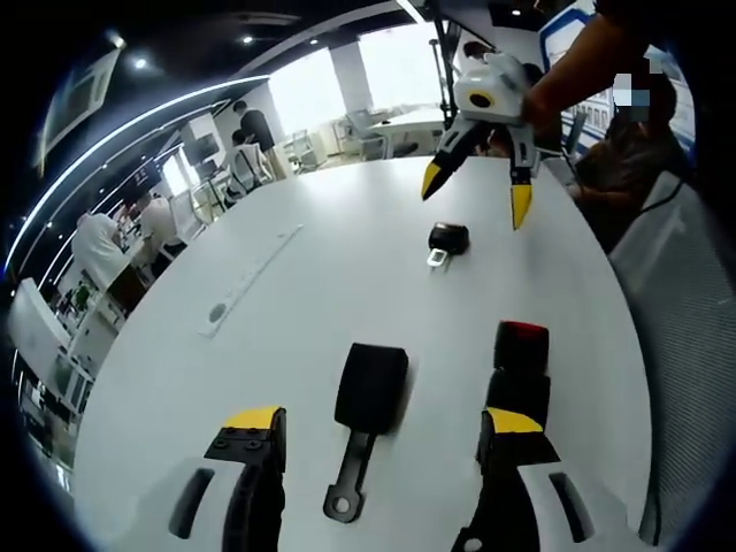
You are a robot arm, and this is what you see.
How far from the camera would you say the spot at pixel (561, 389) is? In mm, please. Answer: ~162 mm
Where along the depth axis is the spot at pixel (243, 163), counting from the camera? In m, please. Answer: ~2.066 m
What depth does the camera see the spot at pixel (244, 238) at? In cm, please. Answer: ~53.6 cm
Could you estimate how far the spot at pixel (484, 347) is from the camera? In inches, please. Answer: ~8.4 in
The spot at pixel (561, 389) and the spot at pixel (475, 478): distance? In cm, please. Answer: ~10.9 cm
